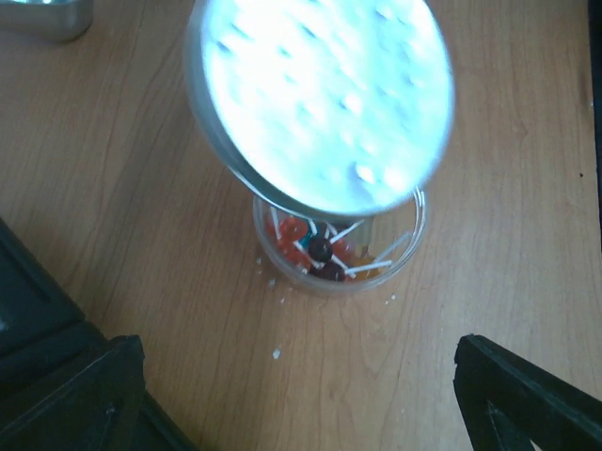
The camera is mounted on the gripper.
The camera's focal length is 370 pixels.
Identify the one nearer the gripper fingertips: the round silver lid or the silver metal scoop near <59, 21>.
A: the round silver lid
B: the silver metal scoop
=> A
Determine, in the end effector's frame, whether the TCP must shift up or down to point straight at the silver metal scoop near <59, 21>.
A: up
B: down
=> A
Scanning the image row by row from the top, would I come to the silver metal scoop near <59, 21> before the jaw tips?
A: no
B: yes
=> B
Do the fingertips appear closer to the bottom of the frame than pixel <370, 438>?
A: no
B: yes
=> A
